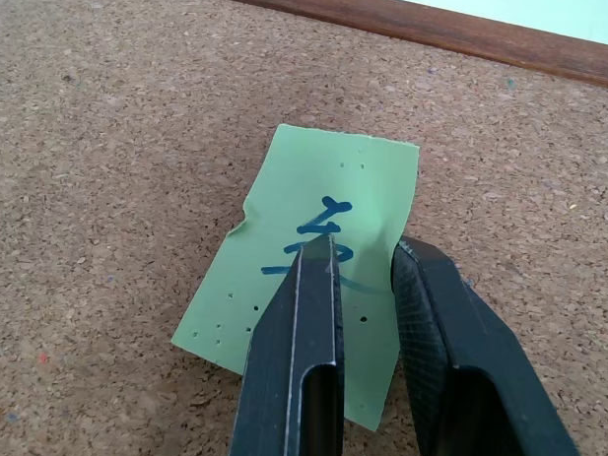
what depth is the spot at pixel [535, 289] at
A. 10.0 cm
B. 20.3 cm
A.
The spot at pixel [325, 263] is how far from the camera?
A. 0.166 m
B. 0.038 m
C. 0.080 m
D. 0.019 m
C.
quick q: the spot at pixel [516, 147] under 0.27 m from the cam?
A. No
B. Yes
B.
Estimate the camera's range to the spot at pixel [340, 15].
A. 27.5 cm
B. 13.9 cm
B.
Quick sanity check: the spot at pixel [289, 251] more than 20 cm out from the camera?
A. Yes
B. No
B.
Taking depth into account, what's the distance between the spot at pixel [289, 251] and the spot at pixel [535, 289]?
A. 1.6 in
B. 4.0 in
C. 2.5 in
C.
